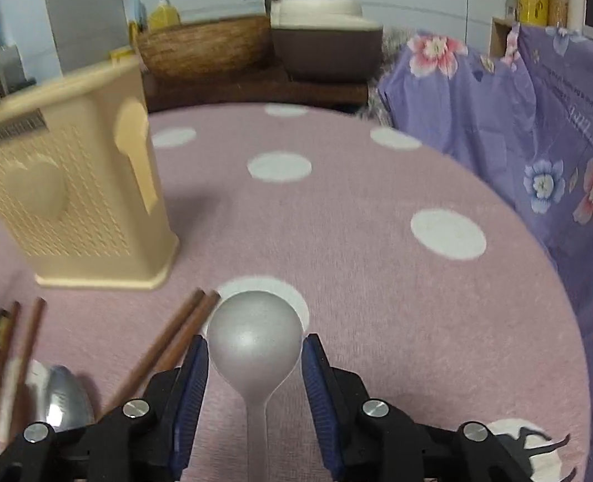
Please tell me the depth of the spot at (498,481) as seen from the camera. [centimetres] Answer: 5.1 cm.
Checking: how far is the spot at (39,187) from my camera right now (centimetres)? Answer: 17.1 cm.
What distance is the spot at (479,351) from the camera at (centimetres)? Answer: 19.1 cm.
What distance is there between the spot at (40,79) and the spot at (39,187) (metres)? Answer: 0.897 m.
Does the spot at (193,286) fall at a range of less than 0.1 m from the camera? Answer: No.
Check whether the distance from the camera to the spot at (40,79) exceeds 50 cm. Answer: Yes.
